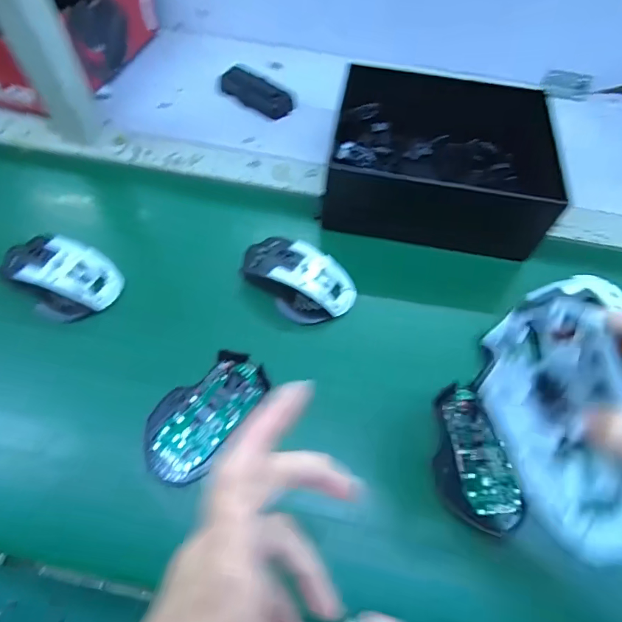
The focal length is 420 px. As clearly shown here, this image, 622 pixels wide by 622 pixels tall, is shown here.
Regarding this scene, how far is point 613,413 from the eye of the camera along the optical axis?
0.639 feet

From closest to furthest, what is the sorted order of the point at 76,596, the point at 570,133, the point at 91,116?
the point at 76,596 → the point at 91,116 → the point at 570,133

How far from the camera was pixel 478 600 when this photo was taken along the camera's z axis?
409 millimetres

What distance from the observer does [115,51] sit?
0.56 metres

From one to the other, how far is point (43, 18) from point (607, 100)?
727 millimetres

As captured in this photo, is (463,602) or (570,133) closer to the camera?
(463,602)

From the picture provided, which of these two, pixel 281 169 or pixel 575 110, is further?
pixel 575 110

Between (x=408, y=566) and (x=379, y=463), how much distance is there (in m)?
0.10

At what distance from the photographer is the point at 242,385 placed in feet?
1.19

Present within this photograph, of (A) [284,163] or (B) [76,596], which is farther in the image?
(A) [284,163]

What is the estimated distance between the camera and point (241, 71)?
56.2 cm

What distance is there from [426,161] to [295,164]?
0.527 feet

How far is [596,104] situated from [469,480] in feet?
2.00

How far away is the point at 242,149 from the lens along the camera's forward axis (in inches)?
20.84

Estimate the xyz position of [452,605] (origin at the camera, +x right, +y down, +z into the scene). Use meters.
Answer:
(0.139, 0.289, 0.417)

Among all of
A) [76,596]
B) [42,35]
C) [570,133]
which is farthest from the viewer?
[570,133]

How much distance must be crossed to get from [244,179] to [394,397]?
1.014ft

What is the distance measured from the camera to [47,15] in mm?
406

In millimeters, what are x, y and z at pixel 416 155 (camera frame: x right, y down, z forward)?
(129, -190, 520)

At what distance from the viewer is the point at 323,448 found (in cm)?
48.9

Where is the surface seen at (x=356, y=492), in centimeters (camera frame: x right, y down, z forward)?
(5.1, 20.4, 47.8)

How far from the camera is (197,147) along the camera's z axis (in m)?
0.53

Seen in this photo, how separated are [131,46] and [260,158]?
27.3 centimetres
